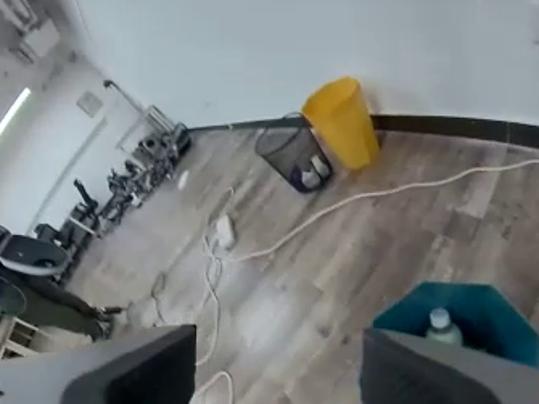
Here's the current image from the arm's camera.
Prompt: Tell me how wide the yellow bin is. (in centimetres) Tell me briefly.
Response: My estimate is 18 cm.

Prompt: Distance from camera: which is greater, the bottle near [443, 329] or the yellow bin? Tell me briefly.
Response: I'd go with the yellow bin.

